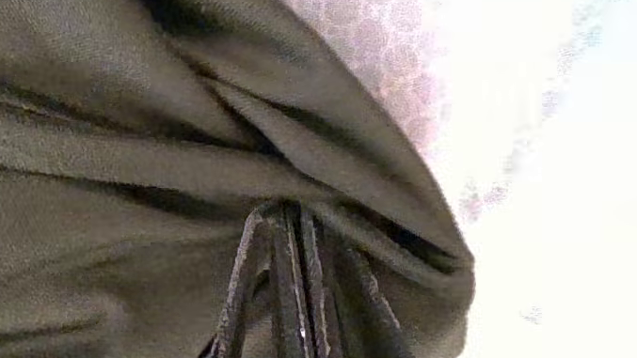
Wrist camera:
1. Along the viewing direction, how far away is the point at (553, 119)?
1) 40 millimetres
2) 74 millimetres
3) 135 millimetres
3
2. Taking depth into account, what's the distance between the point at (199, 204) and the point at (553, 119)?
1) 77 millimetres
2) 42 millimetres
1
3. Need depth of the point at (199, 204) from the camera.
1) 72 millimetres
2) 129 millimetres
2
